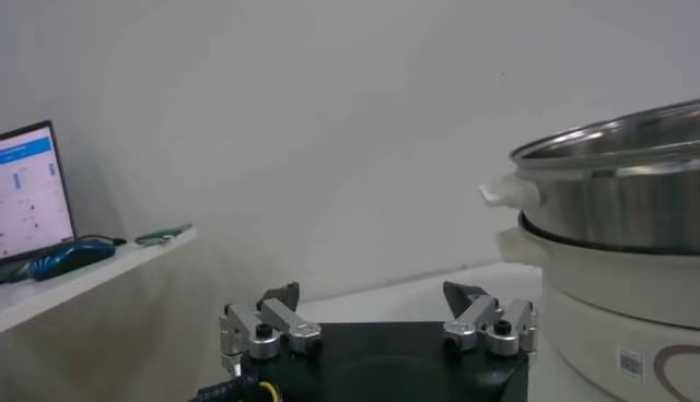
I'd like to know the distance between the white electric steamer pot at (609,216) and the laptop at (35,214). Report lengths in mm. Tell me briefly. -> Approximately 907 millimeters.
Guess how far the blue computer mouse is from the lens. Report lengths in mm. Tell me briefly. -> 477 millimeters or so.
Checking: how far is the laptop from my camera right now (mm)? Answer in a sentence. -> The depth is 685 millimeters.
